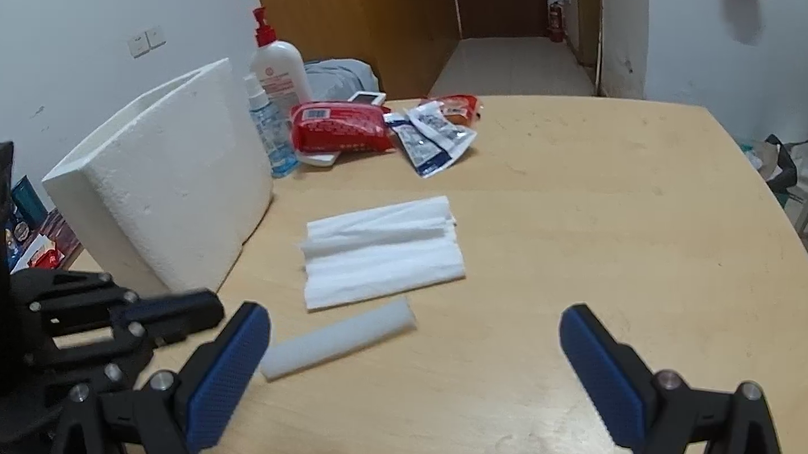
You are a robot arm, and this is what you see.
Let me check the distance from the cloth seen at (376,253) to the big white foam block seen at (164,194). Tell me briefly.
It comes to 6.7 inches.
Can u tell how long the cloth seen at (376,253) is
Tell me briefly.
Best guess, 4.7 inches.
From this vantage point, how far off is the big white foam block seen at (164,194)? Tell me briefly.
The big white foam block seen at (164,194) sits about 8.3 inches away.
